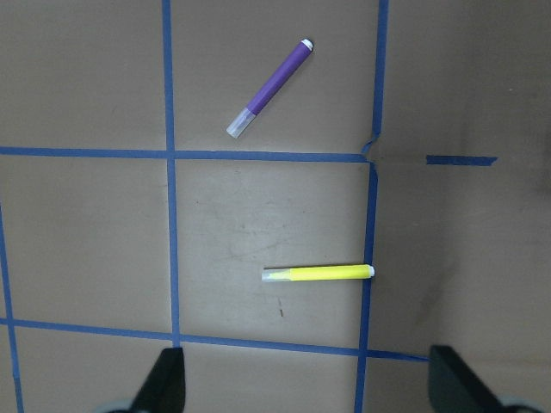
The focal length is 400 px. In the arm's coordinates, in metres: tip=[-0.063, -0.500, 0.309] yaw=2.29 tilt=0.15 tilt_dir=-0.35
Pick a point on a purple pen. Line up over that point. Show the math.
Purple pen: pixel (305, 47)
Going straight down, the gripper lands at: (324, 209)
Offset right in the image ≈ -0.022 m
Offset up in the image ≈ 0.180 m
Image right, in the arm's axes = (cos(yaw), sin(yaw)) = (cos(2.29), sin(2.29)) = (-0.659, 0.752)
Image up, in the arm's axes = (-sin(yaw), cos(yaw)) = (-0.752, -0.659)
Move = offset right × image right + offset up × image up = -0.022 × (-0.659, 0.752) + 0.180 × (-0.752, -0.659) = (-0.121, -0.135) m
New position = tip + move = (-0.063, -0.500) + (-0.121, -0.135) = (-0.184, -0.635) m
Length of the move = √((-0.121)² + (-0.135)²) = 0.181 m
Already lined up (within 0.02 m)? 0.181 ≥ 0.02, so no
